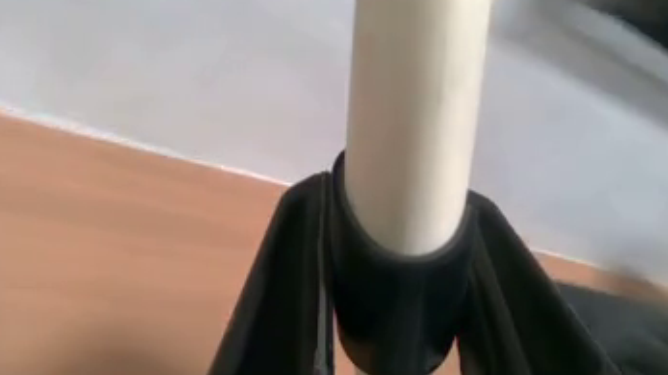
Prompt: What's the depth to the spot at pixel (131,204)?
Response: 624 mm.

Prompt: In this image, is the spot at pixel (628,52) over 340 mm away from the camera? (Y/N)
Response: Y.

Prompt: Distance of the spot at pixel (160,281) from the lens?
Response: 575 mm.

